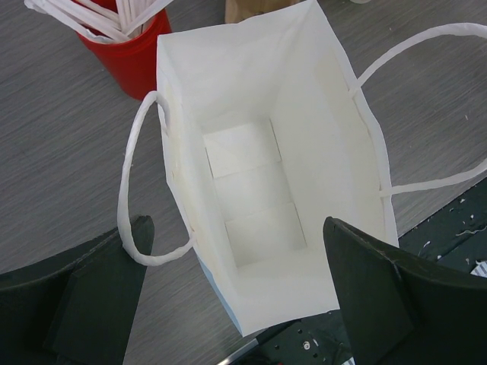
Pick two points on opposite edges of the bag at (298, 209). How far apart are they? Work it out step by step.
Actual size ≈ 20.6 cm
Edges: (281, 322), (327, 19)
Size in the image = √((327 - 281)² + (322 - 19)²) = 306 px
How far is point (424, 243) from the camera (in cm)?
46.2
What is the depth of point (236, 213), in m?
0.45
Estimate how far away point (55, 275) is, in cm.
7.2
